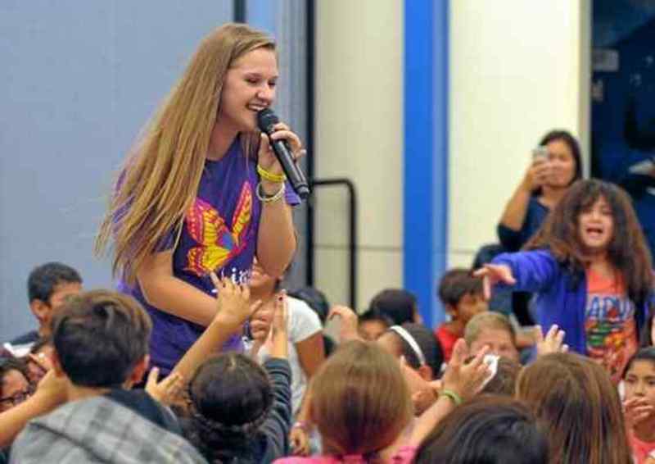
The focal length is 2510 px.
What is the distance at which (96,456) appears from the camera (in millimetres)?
5332

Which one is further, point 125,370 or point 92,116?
point 92,116

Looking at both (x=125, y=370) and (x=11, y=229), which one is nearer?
(x=125, y=370)

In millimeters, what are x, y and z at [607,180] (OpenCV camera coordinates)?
(1529, -279, 13677)

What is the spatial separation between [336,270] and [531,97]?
67.0 inches

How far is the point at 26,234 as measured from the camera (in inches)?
530

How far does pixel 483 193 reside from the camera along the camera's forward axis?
13220 millimetres

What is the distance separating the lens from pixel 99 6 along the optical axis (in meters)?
13.4

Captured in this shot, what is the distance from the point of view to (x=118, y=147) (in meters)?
13.5

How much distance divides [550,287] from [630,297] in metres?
0.29

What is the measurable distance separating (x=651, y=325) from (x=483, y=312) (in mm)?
1163

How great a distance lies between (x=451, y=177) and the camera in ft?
43.9

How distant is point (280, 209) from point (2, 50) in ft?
22.1

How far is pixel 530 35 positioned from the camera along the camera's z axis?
13.0m

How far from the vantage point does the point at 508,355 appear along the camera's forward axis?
8992 mm

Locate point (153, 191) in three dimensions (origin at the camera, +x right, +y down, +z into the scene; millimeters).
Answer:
(-464, -108, 6693)

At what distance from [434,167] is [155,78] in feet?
5.17

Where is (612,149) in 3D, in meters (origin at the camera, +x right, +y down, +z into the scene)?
(1.57, -0.45, 13.79)

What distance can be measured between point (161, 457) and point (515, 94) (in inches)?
311

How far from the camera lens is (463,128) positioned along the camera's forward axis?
1330 cm
